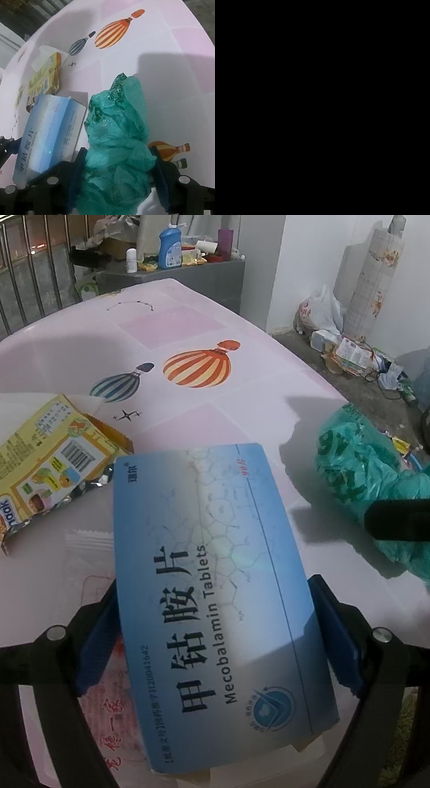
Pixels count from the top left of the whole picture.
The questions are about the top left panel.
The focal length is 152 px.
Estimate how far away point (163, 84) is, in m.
0.13
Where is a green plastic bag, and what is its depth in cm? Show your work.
Location: (118, 130)
Endpoints: (86, 155), (155, 162)
Size in pixels = sqrt((155 - 86)**2 + (162 - 155)**2) = 69 px
Physical size ~ 4.6 cm
Depth = focal length * physical size / size in pixels = 152 * 4.6 / 69 = 10.1 cm
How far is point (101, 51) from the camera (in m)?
0.18
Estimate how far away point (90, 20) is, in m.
0.23
